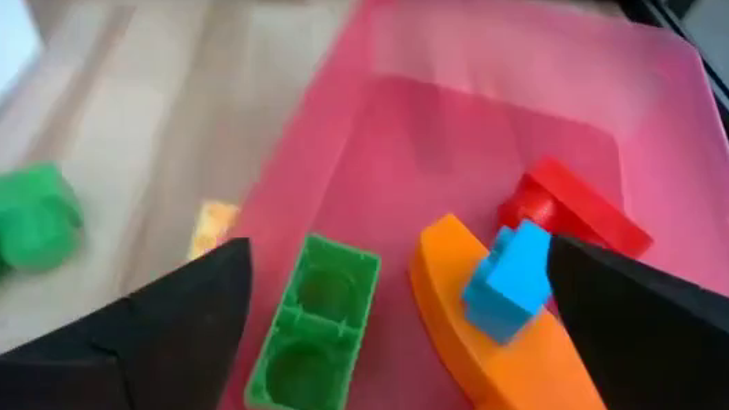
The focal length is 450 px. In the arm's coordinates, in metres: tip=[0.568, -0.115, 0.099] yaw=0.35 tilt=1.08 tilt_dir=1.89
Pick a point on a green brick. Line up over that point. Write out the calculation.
Green brick: pixel (313, 337)
Where the gripper would land: (381, 388)
Offset right in the picture ≈ -0.027 m
Offset up in the picture ≈ 0.005 m
Picture right, in the arm's axes = (cos(yaw), sin(yaw)) = (cos(0.35), sin(0.35)) = (0.939, 0.343)
Picture up, in the arm's axes = (-sin(yaw), cos(yaw)) = (-0.343, 0.939)
Move = offset right × picture right + offset up × picture up = -0.027 × (0.939, 0.343) + 0.005 × (-0.343, 0.939) = (-0.027, -0.005) m
Goal = tip + move = (0.568, -0.115) + (-0.027, -0.005) = (0.541, -0.120) m
Distance to move = √((-0.027)² + (-0.005)²) = 0.027 m
Lined up already (within 0.02 m)? 0.027 ≥ 0.02, so no
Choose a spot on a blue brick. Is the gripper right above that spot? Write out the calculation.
Blue brick: pixel (509, 271)
Where the gripper would land: (381, 388)
Offset right in the picture ≈ 0.038 m
Offset up in the picture ≈ 0.019 m
Picture right, in the arm's axes = (cos(yaw), sin(yaw)) = (cos(0.35), sin(0.35)) = (0.939, 0.343)
Picture up, in the arm's axes = (-sin(yaw), cos(yaw)) = (-0.343, 0.939)
Move = offset right × picture right + offset up × picture up = 0.038 × (0.939, 0.343) + 0.019 × (-0.343, 0.939) = (0.029, 0.031) m
Goal = tip + move = (0.568, -0.115) + (0.029, 0.031) = (0.597, -0.084) m
Distance to move = √(0.029² + 0.031²) = 0.042 m
Lined up (within 0.02 m)? 0.042 ≥ 0.02, so no
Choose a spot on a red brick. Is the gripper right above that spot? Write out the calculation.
Red brick: pixel (571, 209)
Where the gripper would land: (381, 388)
Offset right in the picture ≈ 0.086 m
Offset up in the picture ≈ 0.071 m
Picture right, in the arm's axes = (cos(yaw), sin(yaw)) = (cos(0.35), sin(0.35)) = (0.939, 0.343)
Picture up, in the arm's axes = (-sin(yaw), cos(yaw)) = (-0.343, 0.939)
Move = offset right × picture right + offset up × picture up = 0.086 × (0.939, 0.343) + 0.071 × (-0.343, 0.939) = (0.056, 0.096) m
Goal = tip + move = (0.568, -0.115) + (0.056, 0.096) = (0.624, -0.019) m
Distance to move = √(0.056² + 0.096²) = 0.111 m
Lined up (within 0.02 m)? 0.111 ≥ 0.02, so no
